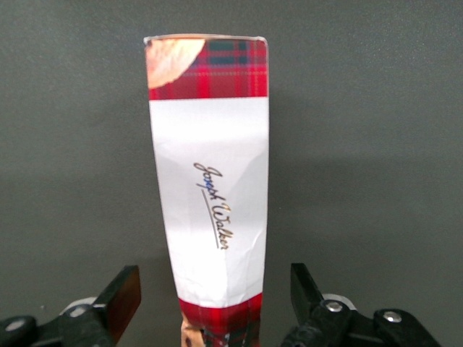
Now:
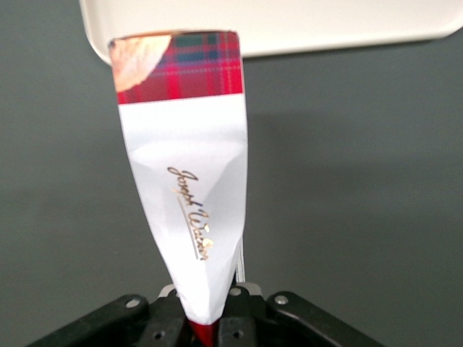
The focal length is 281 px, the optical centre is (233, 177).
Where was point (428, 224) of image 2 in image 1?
out of view
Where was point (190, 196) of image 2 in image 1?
moved
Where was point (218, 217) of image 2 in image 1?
moved
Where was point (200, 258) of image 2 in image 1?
moved
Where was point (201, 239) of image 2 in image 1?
moved
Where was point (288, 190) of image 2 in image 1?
[337, 203]
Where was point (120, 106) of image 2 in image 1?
moved
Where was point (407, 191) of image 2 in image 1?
out of view
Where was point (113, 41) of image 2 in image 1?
moved
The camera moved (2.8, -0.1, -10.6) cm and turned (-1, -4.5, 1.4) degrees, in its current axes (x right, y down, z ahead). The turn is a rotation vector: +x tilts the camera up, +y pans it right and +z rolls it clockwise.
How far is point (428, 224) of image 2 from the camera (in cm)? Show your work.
Match in image 1: out of view, so can't triangulate
Depth ≈ 29.4 cm
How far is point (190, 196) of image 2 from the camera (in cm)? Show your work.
Match in image 1: it moved, so can't triangulate
Depth ≈ 9.4 cm
